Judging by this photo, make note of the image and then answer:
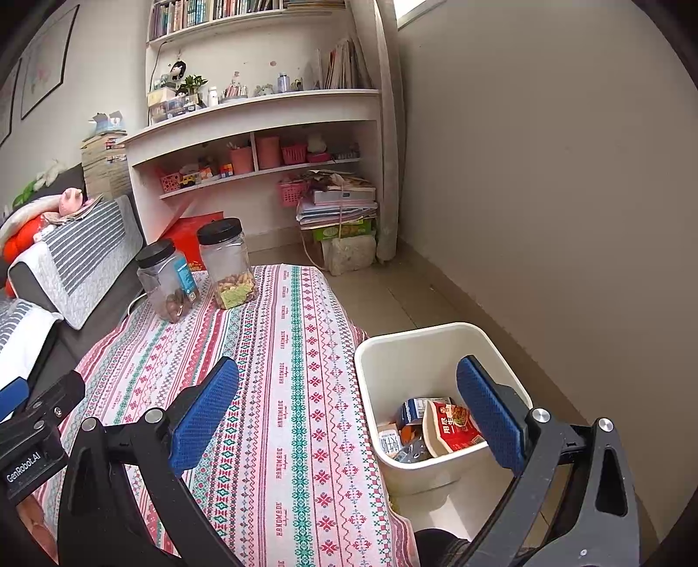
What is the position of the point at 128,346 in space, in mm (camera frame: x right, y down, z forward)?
(-473, 132, 420)

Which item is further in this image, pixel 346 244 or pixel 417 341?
pixel 346 244

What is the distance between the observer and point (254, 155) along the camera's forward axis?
1043 millimetres

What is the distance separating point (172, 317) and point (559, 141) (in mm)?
893

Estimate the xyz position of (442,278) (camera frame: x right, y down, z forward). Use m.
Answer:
(0.335, -0.022, 0.934)

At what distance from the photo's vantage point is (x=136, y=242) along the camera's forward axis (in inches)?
39.42

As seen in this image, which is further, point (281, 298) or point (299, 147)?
point (299, 147)

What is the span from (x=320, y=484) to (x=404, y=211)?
1084mm

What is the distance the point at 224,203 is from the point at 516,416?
4.756 feet

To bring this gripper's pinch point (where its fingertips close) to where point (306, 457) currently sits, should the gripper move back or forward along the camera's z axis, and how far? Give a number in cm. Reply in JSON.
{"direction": "forward", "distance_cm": 13.3}

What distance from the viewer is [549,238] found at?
46.4 cm

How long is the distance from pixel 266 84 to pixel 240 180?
0.523 meters

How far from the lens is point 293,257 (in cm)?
132.2

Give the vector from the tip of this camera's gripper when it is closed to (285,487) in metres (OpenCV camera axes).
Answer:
(-0.071, 0.185, 0.097)

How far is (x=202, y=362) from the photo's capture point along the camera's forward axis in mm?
396

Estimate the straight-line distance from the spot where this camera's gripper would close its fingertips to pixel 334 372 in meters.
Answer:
0.261

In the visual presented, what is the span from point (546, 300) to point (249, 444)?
2.087ft

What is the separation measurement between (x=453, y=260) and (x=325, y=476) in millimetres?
784

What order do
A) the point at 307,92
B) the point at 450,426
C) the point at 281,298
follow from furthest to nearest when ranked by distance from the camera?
the point at 307,92 > the point at 281,298 > the point at 450,426

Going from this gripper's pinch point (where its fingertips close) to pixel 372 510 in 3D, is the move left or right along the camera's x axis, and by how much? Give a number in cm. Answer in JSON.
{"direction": "right", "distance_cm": 2.3}

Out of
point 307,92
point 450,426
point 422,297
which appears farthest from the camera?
point 422,297

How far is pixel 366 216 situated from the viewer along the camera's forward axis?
106.2cm

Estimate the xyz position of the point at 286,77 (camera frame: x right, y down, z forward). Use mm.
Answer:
(-284, -935, 922)

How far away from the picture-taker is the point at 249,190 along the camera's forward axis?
1260 millimetres

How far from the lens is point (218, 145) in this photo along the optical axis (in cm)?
104.8

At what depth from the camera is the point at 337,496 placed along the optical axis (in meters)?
0.217

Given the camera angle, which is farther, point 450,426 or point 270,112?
point 270,112
